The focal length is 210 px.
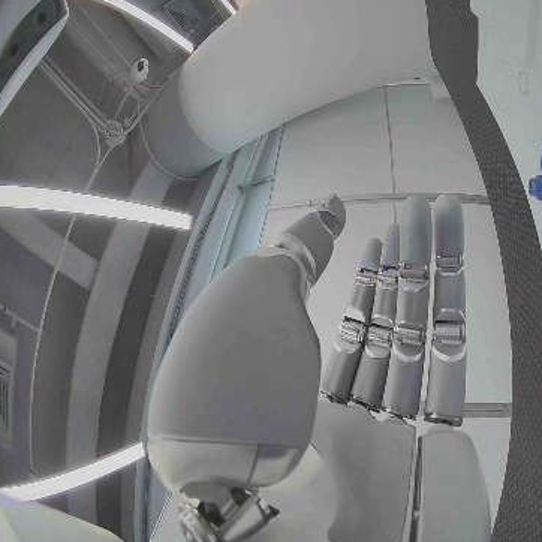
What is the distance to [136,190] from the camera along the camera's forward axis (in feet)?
5.136

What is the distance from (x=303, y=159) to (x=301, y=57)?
0.631m

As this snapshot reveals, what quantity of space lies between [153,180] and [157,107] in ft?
1.714

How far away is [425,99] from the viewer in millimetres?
1134

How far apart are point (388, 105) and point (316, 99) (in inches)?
26.59

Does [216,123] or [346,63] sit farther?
[216,123]

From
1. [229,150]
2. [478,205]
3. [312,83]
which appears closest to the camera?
[478,205]

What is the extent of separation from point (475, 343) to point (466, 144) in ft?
3.531

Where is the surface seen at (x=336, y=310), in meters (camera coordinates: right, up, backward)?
(0.320, -0.158, -0.964)

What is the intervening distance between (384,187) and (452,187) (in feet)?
1.397

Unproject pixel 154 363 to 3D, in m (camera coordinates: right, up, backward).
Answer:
(-0.951, -0.567, -1.464)

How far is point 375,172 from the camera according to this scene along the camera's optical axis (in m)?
1.130

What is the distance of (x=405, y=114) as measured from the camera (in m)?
1.180

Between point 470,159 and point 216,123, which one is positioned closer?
point 470,159

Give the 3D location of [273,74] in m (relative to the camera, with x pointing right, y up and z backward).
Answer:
(-0.029, 1.002, -1.091)

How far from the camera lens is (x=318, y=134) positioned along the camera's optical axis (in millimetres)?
1542

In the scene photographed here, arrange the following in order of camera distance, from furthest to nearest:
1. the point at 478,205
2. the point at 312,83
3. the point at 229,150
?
the point at 229,150
the point at 312,83
the point at 478,205

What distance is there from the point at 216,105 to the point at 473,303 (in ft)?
6.101

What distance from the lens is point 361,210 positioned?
109.0cm

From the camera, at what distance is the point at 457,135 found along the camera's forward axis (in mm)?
901

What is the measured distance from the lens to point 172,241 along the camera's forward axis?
6.283ft

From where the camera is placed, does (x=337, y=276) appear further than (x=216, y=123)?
No

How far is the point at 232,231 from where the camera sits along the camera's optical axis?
83.85 inches
